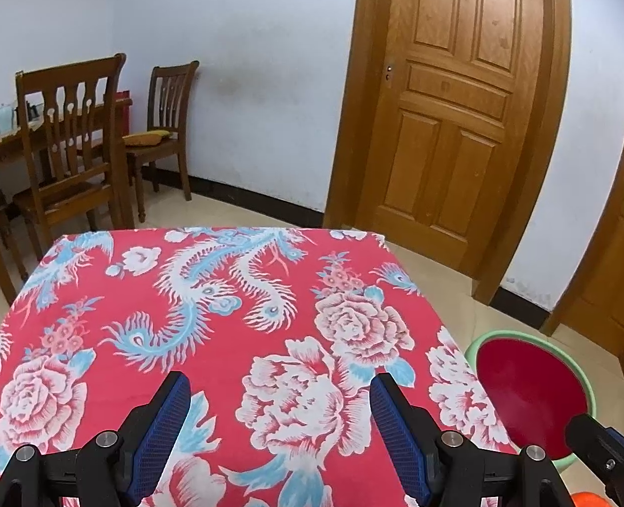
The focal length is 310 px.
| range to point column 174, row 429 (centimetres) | 8.4 |
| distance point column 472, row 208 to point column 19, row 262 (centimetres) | 229.7 |
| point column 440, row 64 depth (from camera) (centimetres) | 123.7 |
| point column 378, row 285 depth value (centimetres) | 42.0 |
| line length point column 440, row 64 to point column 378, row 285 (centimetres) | 140.9 |
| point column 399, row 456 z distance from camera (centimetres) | 7.7 |
